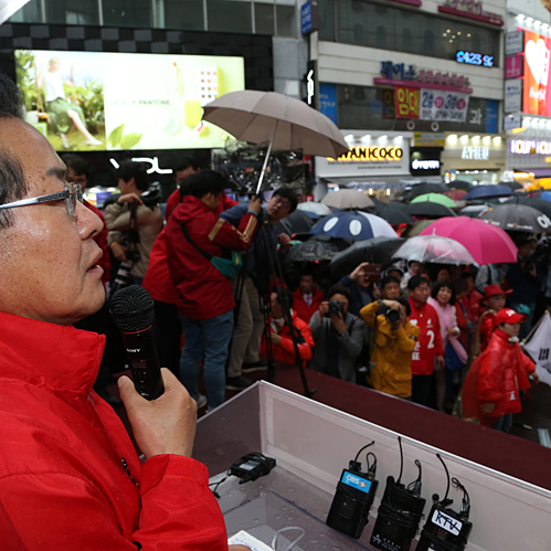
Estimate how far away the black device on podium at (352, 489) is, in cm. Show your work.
Opposite edges: (373, 441), (345, 534)
Physical size ≈ 35.7 cm
Size in the image = √((373 - 345)² + (534 - 441)²) = 97 px
Focal length ≈ 500 px
Distance from the camera = focal length × physical size / size in the image = 500 × 35.7 / 97 = 184.0 cm
